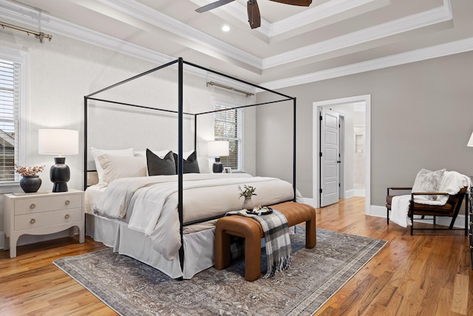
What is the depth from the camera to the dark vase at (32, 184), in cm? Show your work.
Edges: (19, 184), (41, 184)
Real size parallel to the image plane ~ 23.3 cm
Size in the image = 41 - 19 = 22 px
Focal length ~ 280 px
Distance = focal length * real size / size in the image = 280 * 23.3 / 22 = 296.5 cm
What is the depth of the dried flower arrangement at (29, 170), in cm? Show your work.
Edges: (14, 169), (43, 169)
Real size parallel to the image plane ~ 31.3 cm
Size in the image = 43 - 14 = 29 px
Distance = focal length * real size / size in the image = 280 * 31.3 / 29 = 302.2 cm
